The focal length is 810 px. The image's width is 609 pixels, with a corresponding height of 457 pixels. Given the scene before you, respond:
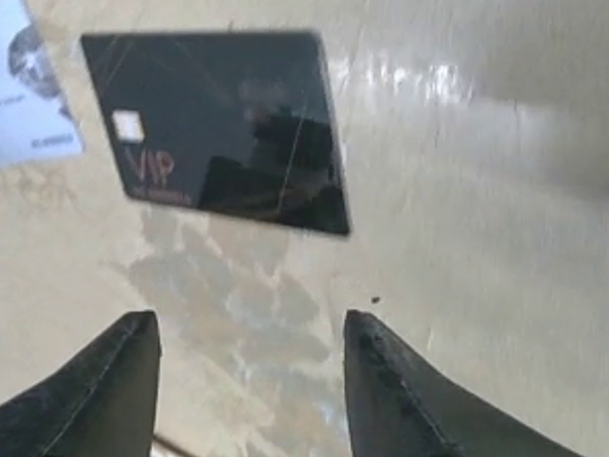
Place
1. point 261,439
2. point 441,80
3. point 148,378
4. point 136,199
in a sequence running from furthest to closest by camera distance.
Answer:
point 261,439, point 136,199, point 441,80, point 148,378

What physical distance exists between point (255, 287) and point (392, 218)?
0.194 ft

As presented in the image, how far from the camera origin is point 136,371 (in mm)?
124

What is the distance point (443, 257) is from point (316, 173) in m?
0.037

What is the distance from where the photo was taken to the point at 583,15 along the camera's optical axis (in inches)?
5.73

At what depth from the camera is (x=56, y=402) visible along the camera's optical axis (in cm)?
9.6

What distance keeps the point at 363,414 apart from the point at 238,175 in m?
0.103

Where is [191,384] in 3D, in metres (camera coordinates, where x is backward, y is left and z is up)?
(-0.282, 0.040, -0.055)

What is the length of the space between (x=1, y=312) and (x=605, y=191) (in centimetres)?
27.7

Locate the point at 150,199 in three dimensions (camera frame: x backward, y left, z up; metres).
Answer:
(-0.246, 0.047, 0.009)

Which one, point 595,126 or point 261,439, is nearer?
point 595,126

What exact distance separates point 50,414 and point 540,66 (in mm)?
110

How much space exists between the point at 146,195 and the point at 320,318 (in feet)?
0.221

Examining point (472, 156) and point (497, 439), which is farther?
point (472, 156)

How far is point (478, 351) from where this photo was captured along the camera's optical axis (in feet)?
0.647

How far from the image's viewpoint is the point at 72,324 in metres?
0.316

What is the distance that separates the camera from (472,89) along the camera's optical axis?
0.165 m

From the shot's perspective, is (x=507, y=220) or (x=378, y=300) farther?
(x=378, y=300)

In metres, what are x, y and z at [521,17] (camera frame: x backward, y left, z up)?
(-0.152, -0.040, 0.039)

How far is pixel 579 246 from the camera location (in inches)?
6.60

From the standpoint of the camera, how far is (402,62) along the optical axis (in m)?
0.172

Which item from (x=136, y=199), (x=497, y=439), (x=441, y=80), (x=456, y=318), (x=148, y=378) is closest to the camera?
(x=497, y=439)

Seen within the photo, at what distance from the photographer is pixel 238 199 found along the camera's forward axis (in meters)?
0.222
